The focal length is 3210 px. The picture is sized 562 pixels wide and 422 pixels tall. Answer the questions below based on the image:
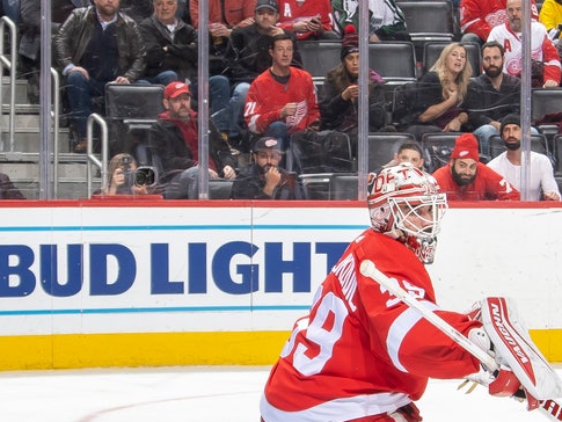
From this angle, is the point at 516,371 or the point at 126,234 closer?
the point at 516,371

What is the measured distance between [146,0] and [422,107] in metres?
1.74

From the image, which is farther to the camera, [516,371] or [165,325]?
[165,325]

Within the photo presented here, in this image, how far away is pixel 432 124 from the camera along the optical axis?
707 inches

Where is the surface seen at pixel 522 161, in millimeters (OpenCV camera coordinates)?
(1370, -280, 18243)

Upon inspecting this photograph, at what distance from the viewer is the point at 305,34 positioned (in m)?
17.6

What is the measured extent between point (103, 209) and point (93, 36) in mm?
990

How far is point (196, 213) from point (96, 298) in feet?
2.42

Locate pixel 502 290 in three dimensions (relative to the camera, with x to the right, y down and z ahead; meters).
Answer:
(1.25, 0.45, 18.14)

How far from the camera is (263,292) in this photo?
17919 millimetres

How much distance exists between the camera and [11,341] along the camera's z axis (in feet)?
56.3

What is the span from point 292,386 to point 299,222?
9.66 m

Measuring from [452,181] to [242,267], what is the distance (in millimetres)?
1327

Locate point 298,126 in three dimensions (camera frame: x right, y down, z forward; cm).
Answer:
(10, -46, 1768)

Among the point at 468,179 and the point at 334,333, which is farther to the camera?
the point at 468,179

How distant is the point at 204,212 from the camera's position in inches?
694

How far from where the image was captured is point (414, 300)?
791cm

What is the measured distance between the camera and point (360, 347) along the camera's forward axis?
8194mm

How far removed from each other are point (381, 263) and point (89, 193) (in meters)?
9.20

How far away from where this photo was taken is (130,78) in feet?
56.1

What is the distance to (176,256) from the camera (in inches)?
693
